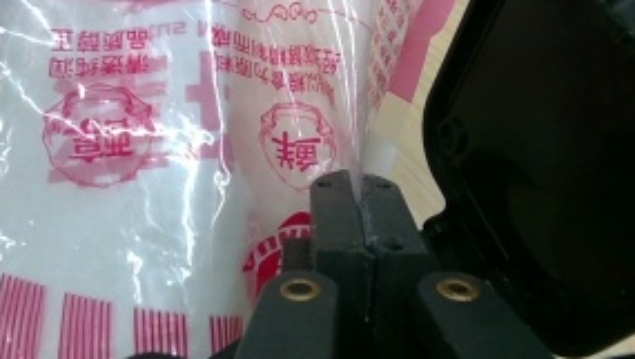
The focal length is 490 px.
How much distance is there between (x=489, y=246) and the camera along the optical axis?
118 millimetres

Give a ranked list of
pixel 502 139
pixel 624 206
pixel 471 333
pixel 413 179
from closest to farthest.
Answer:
pixel 471 333, pixel 624 206, pixel 502 139, pixel 413 179

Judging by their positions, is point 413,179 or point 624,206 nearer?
point 624,206

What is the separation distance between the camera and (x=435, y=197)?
0.805 feet

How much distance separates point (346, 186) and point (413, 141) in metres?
0.168

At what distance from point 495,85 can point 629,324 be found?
0.178 ft

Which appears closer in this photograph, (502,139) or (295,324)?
(295,324)

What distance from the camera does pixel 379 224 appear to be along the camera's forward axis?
0.292 ft

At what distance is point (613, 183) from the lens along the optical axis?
3.37 inches

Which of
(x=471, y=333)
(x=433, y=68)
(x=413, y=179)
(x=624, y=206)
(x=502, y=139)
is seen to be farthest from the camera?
(x=433, y=68)

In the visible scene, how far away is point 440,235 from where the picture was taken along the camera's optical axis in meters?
0.116

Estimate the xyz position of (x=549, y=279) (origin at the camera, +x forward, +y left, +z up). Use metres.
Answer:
(0.105, -0.050, -0.022)

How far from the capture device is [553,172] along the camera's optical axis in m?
0.098

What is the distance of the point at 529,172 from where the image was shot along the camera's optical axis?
0.104 meters

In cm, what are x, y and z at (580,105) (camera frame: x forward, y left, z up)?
(8.9, -4.8, 1.3)

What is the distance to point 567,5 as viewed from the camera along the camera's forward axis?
8.7 cm

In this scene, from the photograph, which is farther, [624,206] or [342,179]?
[342,179]

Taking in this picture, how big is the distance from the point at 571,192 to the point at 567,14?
33mm

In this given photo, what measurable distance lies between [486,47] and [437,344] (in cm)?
7.2

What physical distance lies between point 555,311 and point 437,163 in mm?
49

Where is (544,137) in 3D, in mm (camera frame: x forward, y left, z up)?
(99, -46, 9)

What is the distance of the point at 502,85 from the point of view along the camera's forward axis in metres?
0.107
